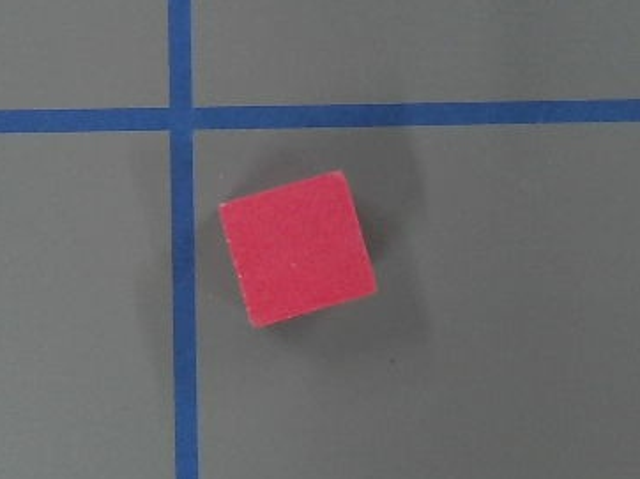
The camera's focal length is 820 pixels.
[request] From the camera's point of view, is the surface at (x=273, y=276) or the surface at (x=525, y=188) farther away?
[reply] The surface at (x=525, y=188).
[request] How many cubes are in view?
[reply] There is one cube in view.
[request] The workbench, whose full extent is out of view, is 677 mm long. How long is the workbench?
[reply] The workbench is 677 mm long.
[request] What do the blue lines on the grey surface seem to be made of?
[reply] Adhesive tape
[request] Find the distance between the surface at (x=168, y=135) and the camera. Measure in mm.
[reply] 350 millimeters.
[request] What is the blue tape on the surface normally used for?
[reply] It is normally used for marking lines or sticking things down.
